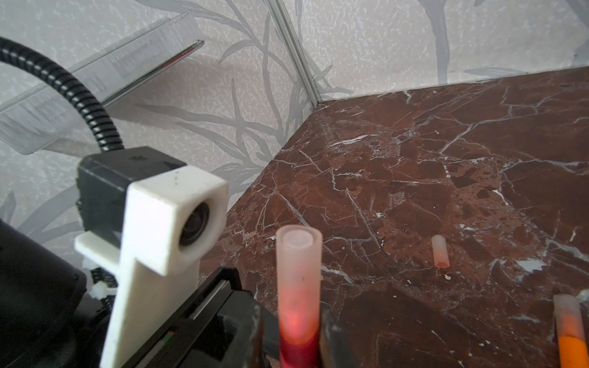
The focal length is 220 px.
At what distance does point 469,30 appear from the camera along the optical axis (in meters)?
0.471

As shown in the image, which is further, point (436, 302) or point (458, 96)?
point (458, 96)

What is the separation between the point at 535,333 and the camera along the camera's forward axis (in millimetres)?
214

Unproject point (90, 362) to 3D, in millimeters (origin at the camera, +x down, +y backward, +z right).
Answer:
(87, -111, -106)

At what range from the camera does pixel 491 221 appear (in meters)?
0.293

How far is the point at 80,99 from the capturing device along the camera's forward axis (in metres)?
0.102

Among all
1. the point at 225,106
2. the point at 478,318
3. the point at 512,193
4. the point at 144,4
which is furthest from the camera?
the point at 225,106

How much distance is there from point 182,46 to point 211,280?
45.5cm

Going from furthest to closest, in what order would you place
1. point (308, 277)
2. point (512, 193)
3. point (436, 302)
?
point (512, 193) > point (436, 302) > point (308, 277)

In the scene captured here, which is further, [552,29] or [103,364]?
[552,29]

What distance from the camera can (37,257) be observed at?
112mm

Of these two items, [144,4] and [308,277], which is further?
[144,4]

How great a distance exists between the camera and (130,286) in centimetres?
7.8

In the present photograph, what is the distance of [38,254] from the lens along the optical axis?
114mm

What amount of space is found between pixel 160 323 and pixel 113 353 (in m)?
0.020

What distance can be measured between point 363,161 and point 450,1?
336 millimetres

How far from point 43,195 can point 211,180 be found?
0.542 metres

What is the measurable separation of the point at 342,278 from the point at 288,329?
28.1cm

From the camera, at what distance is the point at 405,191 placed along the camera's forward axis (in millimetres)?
382

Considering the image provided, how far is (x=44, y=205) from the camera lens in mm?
405

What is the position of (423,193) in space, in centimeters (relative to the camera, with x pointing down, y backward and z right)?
(1.5, -36.4, 20.6)

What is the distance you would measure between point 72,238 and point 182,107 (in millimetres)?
348

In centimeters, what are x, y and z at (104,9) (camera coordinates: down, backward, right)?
(-31.6, -42.1, -36.9)
